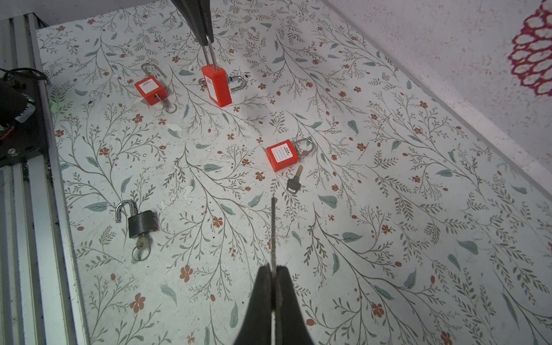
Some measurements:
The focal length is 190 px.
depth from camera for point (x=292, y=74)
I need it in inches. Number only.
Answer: 17.3
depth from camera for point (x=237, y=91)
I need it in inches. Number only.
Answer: 16.1
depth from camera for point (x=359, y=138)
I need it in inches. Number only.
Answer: 14.9
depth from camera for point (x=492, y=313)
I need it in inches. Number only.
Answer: 10.6
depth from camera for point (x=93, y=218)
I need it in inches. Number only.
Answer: 11.3
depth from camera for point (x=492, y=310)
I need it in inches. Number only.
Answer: 10.6
